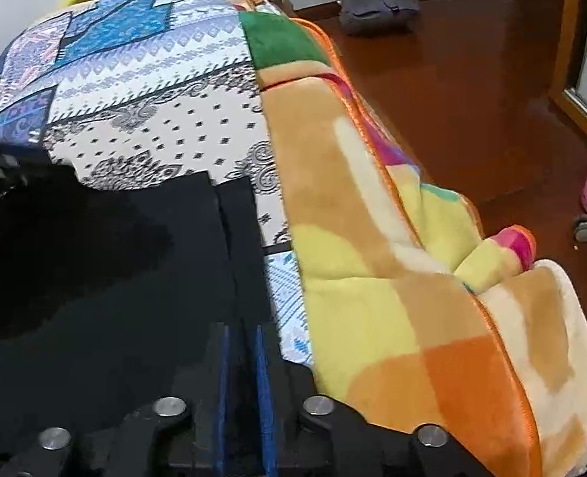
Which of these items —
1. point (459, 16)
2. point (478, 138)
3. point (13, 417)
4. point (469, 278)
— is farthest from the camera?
point (459, 16)

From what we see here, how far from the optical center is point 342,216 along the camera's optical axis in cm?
20.5

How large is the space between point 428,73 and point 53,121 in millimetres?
1202

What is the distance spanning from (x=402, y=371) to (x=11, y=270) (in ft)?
0.717

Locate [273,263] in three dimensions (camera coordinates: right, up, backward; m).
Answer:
(-0.010, -0.013, -0.196)

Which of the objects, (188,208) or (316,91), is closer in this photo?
(188,208)

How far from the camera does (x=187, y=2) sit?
1.381ft

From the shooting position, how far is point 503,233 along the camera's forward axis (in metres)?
0.221

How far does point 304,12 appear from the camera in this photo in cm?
149.1

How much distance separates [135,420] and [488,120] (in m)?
1.178

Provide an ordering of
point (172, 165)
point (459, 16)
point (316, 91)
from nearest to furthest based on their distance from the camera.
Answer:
1. point (172, 165)
2. point (316, 91)
3. point (459, 16)

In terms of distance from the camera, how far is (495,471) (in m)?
0.104

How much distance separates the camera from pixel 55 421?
0.123 metres

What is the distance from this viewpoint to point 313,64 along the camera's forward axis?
35.0 centimetres

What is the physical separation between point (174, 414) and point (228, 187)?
17.7cm

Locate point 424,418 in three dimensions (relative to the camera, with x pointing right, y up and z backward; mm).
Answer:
(52, -66, -121)

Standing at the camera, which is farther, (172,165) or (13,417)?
(172,165)

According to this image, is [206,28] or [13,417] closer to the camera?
[13,417]

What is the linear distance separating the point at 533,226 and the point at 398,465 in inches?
35.09

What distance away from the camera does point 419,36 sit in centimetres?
130.5

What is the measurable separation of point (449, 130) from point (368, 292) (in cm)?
98.0

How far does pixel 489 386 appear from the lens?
0.124m

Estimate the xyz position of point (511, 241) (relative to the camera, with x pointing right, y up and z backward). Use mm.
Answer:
(142, -1, -208)
